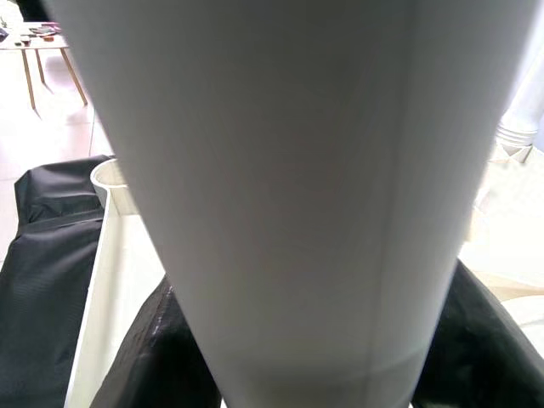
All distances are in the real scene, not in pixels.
(1) how far the point at (348, 149) from the point at (442, 127)
Solution: 12 mm
(2) How far is the point at (348, 149) from where the picture was taken?
Solution: 41 mm
(3) So how far away from us is the point at (48, 194) in this picture?
Solution: 411 mm
(4) Please tell me the depth of the point at (367, 150) as seen from the camera.
Solution: 41 mm
